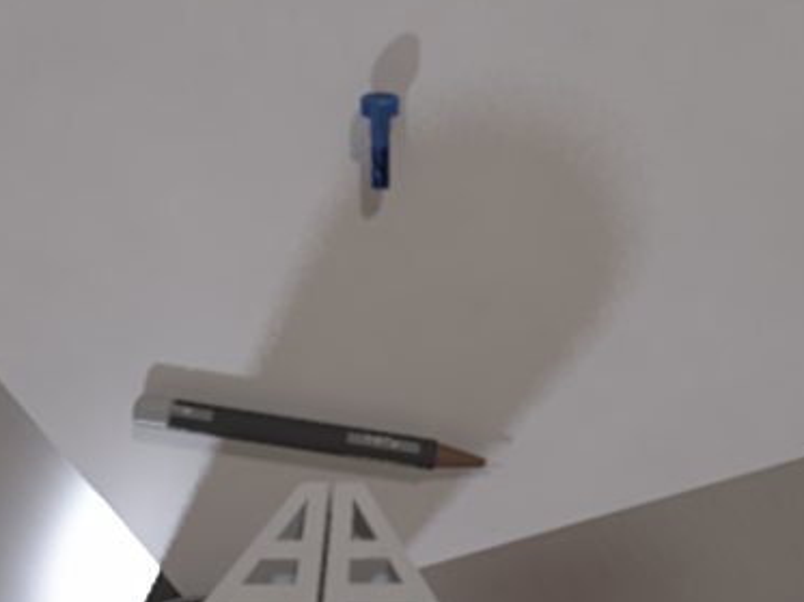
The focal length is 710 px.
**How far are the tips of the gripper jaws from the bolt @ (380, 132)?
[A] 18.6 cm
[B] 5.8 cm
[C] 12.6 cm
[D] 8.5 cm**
D

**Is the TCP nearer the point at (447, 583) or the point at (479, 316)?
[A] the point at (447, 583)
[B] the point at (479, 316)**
B

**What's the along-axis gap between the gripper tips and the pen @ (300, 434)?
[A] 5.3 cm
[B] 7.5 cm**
B

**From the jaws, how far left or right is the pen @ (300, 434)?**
left by 1.7 cm

